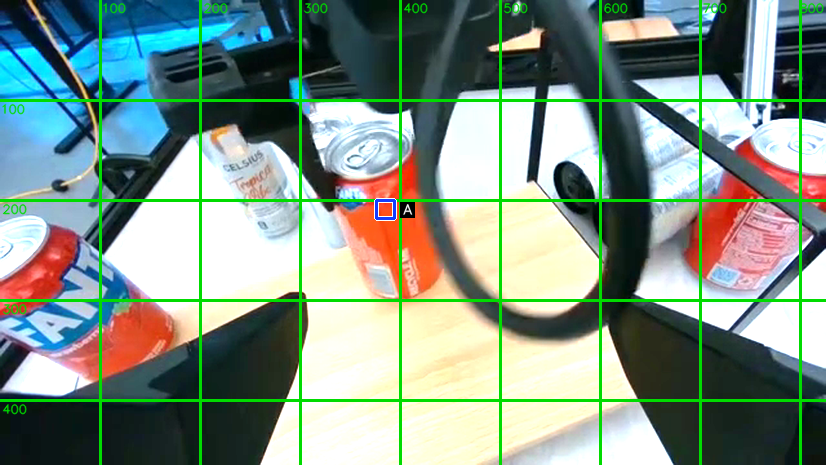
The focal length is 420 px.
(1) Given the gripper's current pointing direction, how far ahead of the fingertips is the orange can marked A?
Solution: ~0.137 meters
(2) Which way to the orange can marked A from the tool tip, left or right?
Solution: left
